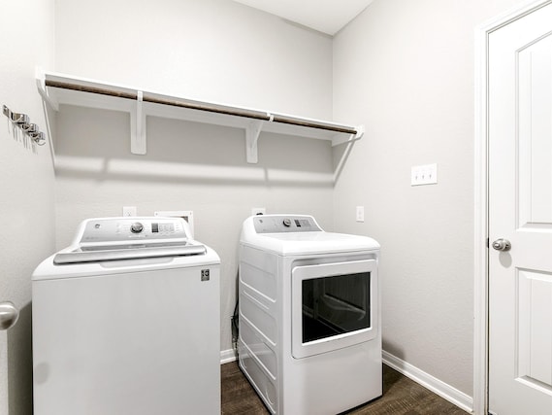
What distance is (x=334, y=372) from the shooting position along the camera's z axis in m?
1.46

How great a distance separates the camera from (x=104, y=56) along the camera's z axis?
168cm

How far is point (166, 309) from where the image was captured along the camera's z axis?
3.72 feet

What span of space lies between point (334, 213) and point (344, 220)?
0.49ft

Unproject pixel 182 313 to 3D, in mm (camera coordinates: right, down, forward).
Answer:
(-395, 446, 1161)

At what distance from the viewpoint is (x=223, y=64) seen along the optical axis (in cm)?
205

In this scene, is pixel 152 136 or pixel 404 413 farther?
pixel 152 136

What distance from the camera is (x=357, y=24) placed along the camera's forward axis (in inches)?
89.2

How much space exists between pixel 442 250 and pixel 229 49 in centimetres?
199

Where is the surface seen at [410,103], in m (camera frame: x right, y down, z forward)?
(0.87, -0.68, 1.86)

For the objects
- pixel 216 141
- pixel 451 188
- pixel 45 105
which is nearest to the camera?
pixel 45 105

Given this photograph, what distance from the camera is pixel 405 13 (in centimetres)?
190

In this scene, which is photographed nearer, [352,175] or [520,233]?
[520,233]

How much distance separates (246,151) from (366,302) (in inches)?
51.7

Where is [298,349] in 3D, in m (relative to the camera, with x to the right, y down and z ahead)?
(0.11, 0.69, 1.37)

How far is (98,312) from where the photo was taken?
1022mm

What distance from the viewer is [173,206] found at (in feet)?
6.09

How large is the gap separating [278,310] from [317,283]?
24 cm

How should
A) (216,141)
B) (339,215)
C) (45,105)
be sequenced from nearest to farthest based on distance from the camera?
(45,105) < (216,141) < (339,215)

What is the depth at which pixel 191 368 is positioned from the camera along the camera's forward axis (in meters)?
1.17

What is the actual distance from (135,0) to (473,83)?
2.09 metres

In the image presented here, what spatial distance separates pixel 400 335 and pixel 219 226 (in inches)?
57.2

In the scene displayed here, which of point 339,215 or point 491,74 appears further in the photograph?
point 339,215
